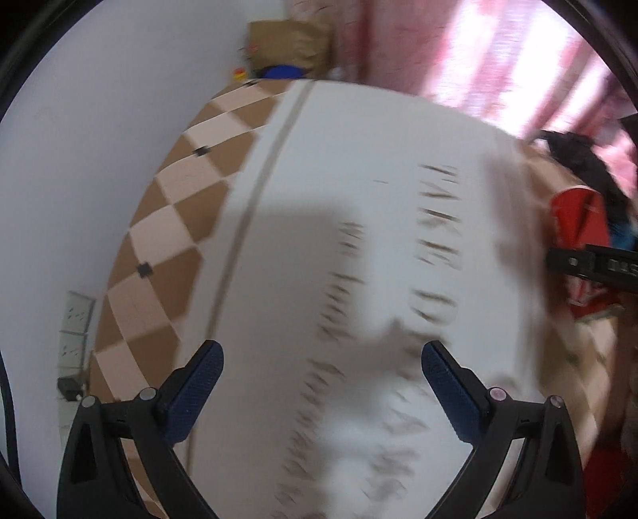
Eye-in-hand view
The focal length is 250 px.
How far back from the lens is point (372, 339), in mm? A rough figure will do. Don't use digits.

one hundred forty-three millimetres

How far back from the lens is point (398, 74), in mm? A rough figure will do. Don't use digits.

five hundred twelve millimetres

How far back from the lens is point (190, 234), in mm? A rough figure will do. Don't use digits.

one hundred sixty-five millimetres

How far back from the lens is point (412, 311), in mm? A rough figure will do. Don't use digits.

one hundred forty-seven millimetres

How far back from the lens is point (115, 243), in mm? A rough figure will do. Don't use digits.

four hundred seven millimetres

